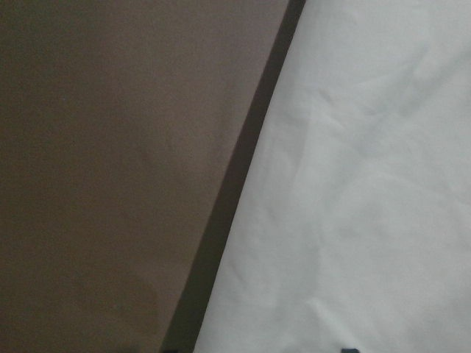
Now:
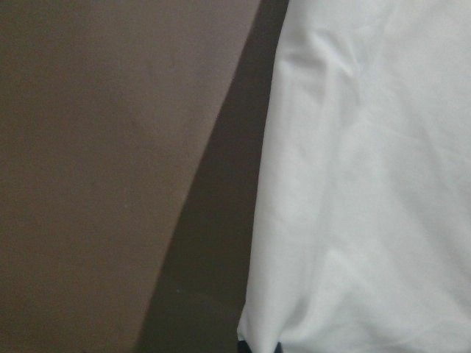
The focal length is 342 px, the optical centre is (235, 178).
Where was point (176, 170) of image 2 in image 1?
[170, 263]
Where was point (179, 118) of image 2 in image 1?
[174, 206]
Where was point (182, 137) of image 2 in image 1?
[177, 227]
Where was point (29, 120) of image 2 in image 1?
[6, 214]
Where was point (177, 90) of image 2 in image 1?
[173, 175]
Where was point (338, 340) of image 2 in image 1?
out of view
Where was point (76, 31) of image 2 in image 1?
[61, 116]
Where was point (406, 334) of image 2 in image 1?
out of view
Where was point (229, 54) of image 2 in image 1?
[231, 136]
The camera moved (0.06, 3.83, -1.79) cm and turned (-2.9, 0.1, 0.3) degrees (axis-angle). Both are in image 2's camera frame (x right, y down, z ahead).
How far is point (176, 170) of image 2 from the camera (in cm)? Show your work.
Match in image 1: (170, 263)
Lens distortion: small
Corrected for the turn = (170, 263) rotated by (2.9, -0.1, -0.3) degrees = (171, 245)
Disparity in y = 245 - 170 = 75 px
Pixels from centre = 245 - 178 = 67 px
Depth = (focal length · move down - pixels from centre · move ahead) / disparity = (342 · 3.83 - 67 · (-1.79)) / 75 = (1309.86 - (-119.93)) / 75 = 1429.79 / 75 = 19.1 cm
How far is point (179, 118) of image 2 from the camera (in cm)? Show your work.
Match in image 1: (174, 206)
Lens distortion: small
Corrected for the turn = (174, 206) rotated by (2.9, -0.1, -0.3) degrees = (174, 189)
Disparity in y = 189 - 118 = 71 px
Pixels from centre = 189 - 178 = 11 px
Depth = (focal length · move down - pixels from centre · move ahead) / disparity = (342 · 3.83 - 11 · (-1.79)) / 71 = (1309.86 - (-19.69)) / 71 = 1329.55 / 71 = 18.7 cm
